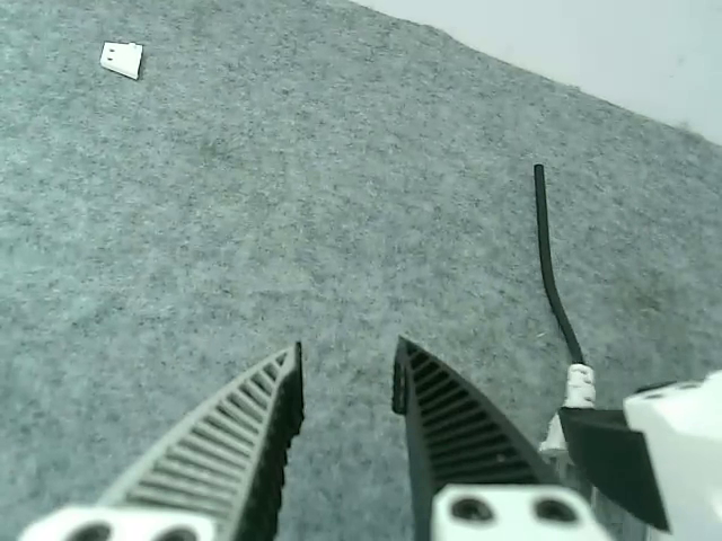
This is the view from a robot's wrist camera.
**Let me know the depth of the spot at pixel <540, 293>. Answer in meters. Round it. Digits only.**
0.23

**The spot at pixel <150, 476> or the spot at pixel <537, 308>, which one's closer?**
spot at pixel <150, 476>

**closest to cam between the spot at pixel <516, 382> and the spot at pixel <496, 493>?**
spot at pixel <496, 493>

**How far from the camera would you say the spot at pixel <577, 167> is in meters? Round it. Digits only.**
0.26

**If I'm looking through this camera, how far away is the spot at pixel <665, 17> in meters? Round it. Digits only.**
0.28

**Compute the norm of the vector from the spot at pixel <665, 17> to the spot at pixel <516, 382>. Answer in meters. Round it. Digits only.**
0.22

